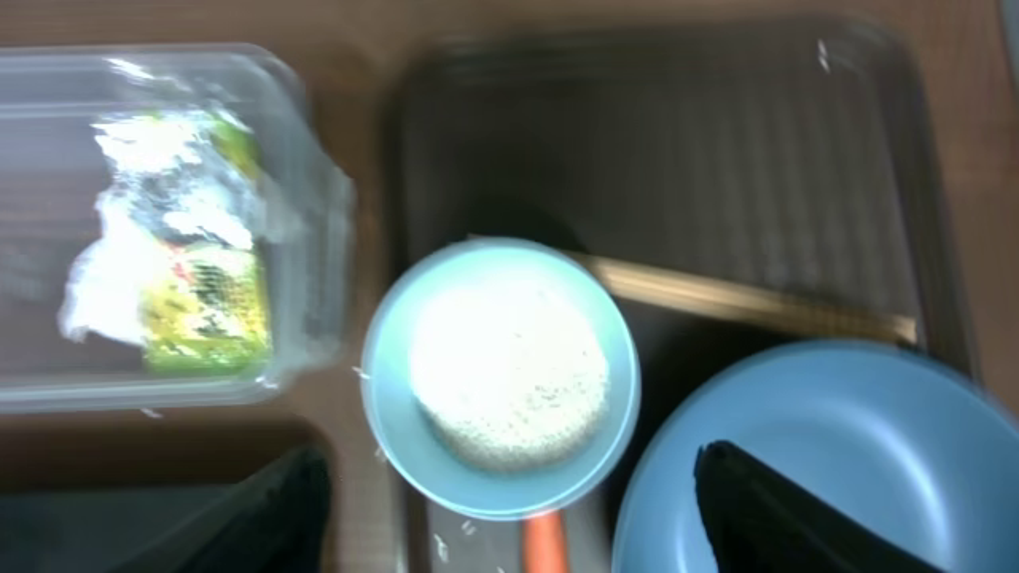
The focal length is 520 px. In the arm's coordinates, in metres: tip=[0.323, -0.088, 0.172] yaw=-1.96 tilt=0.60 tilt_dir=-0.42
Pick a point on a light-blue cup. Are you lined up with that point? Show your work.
Light-blue cup: at (486, 495)
Where the gripper would land, going straight down: (505, 400)
Error right in the image: about -0.009 m
Error up in the image: about -0.041 m
Image right, in the arm's axes = (cos(yaw), sin(yaw)) = (cos(-1.96), sin(-1.96)) = (-0.379, -0.925)
Image up, in the arm's axes = (-sin(yaw), cos(yaw)) = (0.925, -0.379)
Move = error right * image right + error up * image up = -0.009 * (-0.379, -0.925) + (-0.041) * (0.925, -0.379) = (-0.035, 0.024) m
Goal = tip + move = (0.323, -0.088) + (-0.035, 0.024) = (0.288, -0.064) m
Distance to move = sqrt((-0.035)^2 + 0.024^2) = 0.042 m
Lined up (within 0.02 m)? 0.042 >= 0.02, so no
